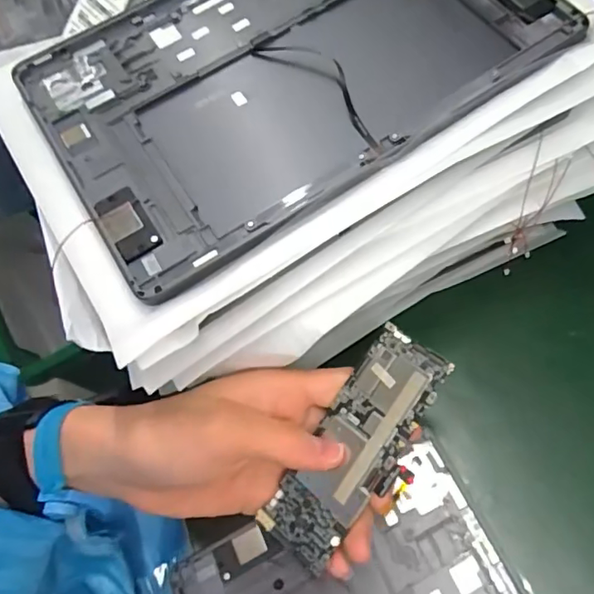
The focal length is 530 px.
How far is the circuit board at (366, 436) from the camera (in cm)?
27.2
